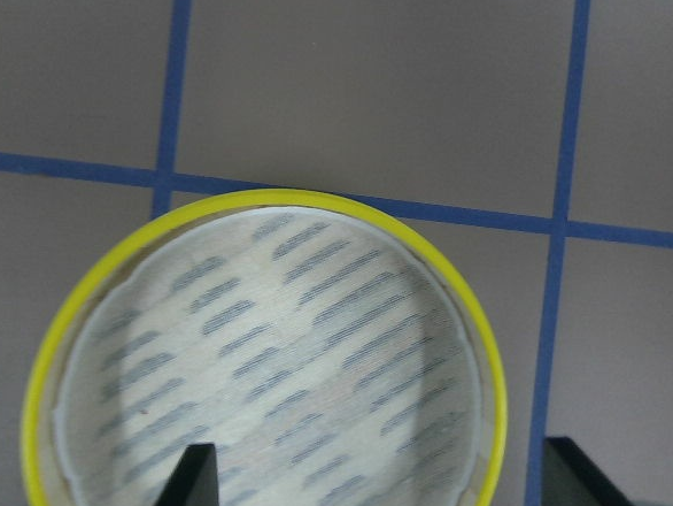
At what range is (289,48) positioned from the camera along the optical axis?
11.96 inches

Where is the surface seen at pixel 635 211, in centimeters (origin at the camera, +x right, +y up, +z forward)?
(18.6, 2.6, 32.7)

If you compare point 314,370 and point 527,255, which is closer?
point 314,370

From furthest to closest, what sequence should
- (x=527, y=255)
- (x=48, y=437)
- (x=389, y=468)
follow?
(x=527, y=255) > (x=389, y=468) > (x=48, y=437)

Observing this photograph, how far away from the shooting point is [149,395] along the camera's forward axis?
0.285m

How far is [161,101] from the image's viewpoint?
11.66 inches

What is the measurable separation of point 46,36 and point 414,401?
11.29 inches

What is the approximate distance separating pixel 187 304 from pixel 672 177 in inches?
11.93

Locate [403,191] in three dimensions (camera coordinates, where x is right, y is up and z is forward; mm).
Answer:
(39, 36, 312)

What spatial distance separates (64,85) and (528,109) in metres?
0.267

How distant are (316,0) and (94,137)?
14.7 cm

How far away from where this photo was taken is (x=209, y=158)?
299 mm

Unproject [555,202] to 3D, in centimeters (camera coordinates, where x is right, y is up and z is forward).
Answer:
(13.3, 3.0, 32.2)

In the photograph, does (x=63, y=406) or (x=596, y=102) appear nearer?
(x=63, y=406)

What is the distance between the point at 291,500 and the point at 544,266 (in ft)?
0.661

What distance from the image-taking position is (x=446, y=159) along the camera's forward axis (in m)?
0.314

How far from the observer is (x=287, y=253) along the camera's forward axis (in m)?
0.292

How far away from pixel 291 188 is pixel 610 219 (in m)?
0.197

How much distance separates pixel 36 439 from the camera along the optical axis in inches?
9.93

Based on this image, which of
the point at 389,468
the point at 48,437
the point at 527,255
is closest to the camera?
the point at 48,437

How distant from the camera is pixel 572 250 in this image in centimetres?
32.3

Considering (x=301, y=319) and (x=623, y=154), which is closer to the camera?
(x=301, y=319)

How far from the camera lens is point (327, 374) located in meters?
0.295
